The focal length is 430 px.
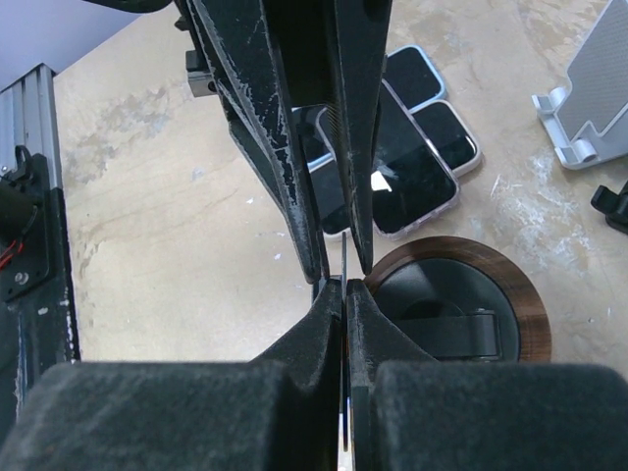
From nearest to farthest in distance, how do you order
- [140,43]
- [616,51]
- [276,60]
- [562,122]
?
1. [276,60]
2. [616,51]
3. [562,122]
4. [140,43]

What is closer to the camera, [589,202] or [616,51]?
[616,51]

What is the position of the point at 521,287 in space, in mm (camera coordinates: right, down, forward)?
(87, 22, 171)

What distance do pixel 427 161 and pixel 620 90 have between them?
13.7cm

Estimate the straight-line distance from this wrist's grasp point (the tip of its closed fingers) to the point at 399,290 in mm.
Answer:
55

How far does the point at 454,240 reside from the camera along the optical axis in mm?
190

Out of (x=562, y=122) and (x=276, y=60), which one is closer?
(x=276, y=60)

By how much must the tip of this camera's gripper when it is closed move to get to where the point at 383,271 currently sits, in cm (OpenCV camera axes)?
(2.2, 0.0, 5.4)

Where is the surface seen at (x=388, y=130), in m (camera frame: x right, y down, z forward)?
(0.064, -0.090, 0.364)

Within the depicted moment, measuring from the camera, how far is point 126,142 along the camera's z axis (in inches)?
21.52

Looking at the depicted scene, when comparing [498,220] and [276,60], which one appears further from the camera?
[498,220]

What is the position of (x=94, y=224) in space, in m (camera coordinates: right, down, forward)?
(-0.251, -0.013, 0.511)

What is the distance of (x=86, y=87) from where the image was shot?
633 millimetres

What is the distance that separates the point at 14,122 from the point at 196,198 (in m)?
0.399

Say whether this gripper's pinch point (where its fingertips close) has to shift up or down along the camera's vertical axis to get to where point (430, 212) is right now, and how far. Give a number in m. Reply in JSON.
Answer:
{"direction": "up", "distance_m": 0.035}

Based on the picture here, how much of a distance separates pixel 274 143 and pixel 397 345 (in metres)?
0.071

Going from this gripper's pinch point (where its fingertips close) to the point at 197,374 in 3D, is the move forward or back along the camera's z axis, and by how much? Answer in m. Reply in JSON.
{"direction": "back", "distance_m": 0.114}

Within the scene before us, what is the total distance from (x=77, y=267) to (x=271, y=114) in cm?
45.3

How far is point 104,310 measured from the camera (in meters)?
0.453

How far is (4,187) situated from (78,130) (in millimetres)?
127

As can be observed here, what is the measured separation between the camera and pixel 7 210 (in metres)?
0.509

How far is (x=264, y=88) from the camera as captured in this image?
122 millimetres

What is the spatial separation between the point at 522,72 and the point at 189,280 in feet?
1.183

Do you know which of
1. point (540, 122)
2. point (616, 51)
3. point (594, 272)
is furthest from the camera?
point (540, 122)

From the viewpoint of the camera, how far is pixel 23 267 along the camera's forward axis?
0.512 metres

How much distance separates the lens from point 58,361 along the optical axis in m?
0.444

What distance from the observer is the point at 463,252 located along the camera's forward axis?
0.186 metres
